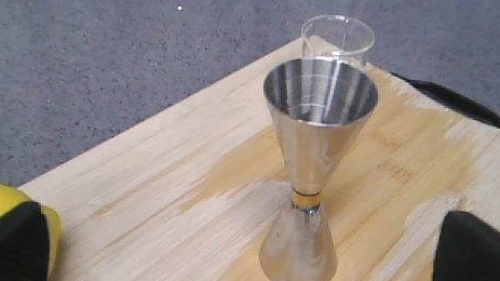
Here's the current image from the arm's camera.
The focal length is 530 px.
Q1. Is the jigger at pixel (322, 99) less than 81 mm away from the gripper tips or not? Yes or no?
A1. No

